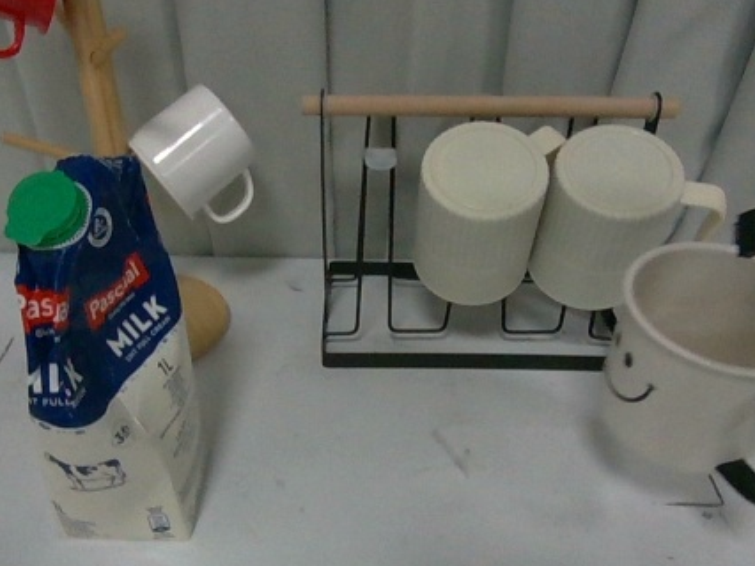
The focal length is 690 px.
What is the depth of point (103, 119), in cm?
44.3
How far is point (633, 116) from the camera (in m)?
0.476
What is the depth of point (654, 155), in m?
0.424
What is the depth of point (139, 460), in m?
0.339
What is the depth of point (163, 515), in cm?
37.6
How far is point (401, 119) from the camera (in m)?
0.525
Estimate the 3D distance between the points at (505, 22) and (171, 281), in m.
0.306
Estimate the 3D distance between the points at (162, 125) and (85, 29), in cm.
8.4
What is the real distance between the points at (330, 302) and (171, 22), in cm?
24.0
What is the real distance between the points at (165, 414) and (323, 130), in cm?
25.2
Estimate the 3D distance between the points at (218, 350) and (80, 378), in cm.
22.4
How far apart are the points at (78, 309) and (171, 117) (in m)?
0.228
